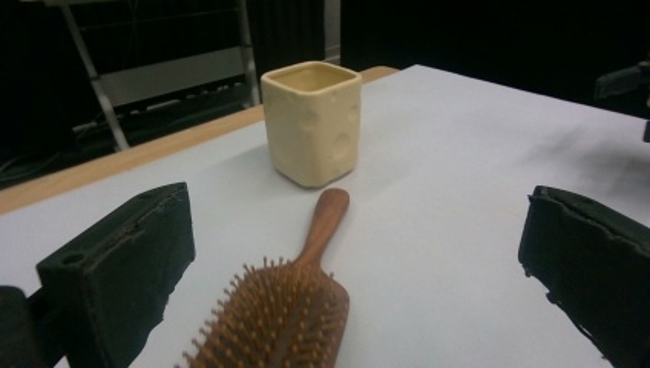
In the camera's frame, moving the hairbrush at x=276, y=327 to where the cup at x=328, y=140 is takes 3.3 centimeters to the right, 13.1 centimeters up and 13.1 centimeters forward.
the hairbrush at x=276, y=327 is the destination; in depth from the camera, the brown handle at x=333, y=203 goes closer
In this shot, the vertical image direction of the hairbrush at x=276, y=327 with respect to the brown handle at x=333, y=203 is down.
